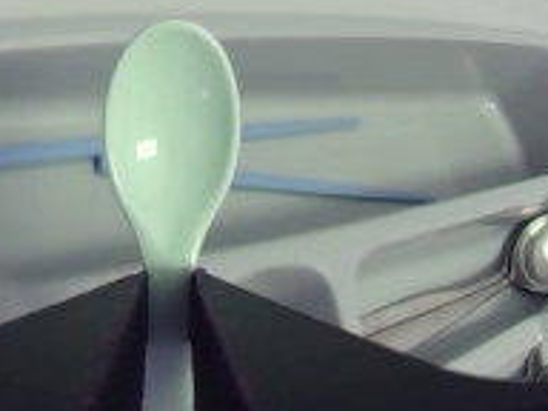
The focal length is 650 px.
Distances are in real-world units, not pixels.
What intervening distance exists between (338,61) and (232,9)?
0.060m

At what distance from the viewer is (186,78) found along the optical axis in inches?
4.65

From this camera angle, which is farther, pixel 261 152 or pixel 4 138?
pixel 261 152

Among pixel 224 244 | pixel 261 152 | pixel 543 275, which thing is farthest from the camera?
pixel 543 275

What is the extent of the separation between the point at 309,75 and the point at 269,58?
3.4 centimetres

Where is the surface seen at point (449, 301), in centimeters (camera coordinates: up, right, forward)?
(-4.7, 8.5, 30.6)

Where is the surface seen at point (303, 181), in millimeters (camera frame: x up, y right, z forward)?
(10, 13, 280)

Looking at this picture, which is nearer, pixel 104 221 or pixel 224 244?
pixel 104 221

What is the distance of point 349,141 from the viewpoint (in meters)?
0.308

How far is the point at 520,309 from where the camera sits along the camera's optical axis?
332 mm

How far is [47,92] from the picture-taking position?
211 mm

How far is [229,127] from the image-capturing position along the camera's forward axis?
4.71 inches

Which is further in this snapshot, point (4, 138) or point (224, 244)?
point (224, 244)

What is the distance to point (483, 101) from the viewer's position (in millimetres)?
391

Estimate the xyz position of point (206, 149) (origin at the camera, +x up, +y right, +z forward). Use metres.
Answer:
(0.010, -0.012, 0.118)

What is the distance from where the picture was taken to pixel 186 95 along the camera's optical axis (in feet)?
0.387

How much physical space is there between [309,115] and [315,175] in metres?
0.029

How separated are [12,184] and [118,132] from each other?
4.26 inches

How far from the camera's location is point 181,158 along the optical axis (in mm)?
117

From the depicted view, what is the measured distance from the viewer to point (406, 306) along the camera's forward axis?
0.950ft

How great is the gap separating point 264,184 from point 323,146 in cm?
4.4

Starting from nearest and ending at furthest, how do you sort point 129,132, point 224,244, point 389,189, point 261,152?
1. point 129,132
2. point 224,244
3. point 261,152
4. point 389,189

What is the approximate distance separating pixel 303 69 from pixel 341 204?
6.2cm
